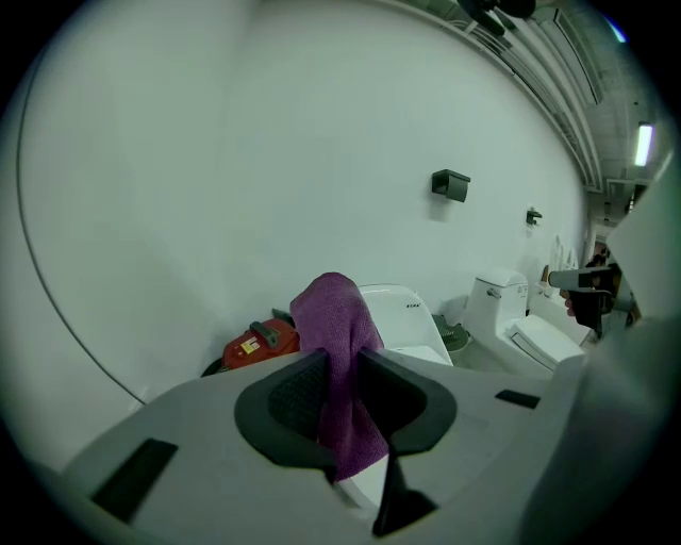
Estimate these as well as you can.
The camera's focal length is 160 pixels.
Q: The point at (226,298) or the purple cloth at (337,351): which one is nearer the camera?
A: the purple cloth at (337,351)
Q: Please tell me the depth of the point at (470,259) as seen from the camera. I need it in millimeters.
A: approx. 880 mm
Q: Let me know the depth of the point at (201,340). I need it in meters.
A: approx. 0.539 m
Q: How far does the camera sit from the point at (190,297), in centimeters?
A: approx. 51.5 cm
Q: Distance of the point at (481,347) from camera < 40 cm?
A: no
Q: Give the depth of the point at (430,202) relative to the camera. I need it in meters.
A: approx. 0.737 m
